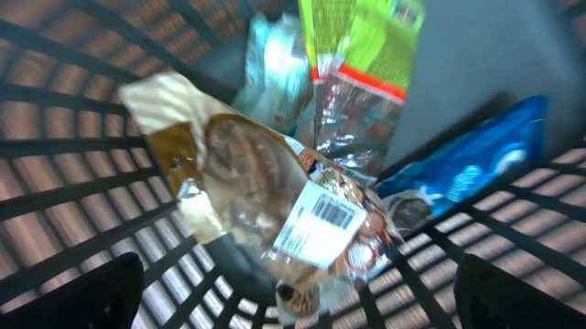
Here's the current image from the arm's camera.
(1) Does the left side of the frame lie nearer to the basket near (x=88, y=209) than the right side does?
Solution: yes
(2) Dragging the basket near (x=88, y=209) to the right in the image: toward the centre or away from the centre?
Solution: toward the centre
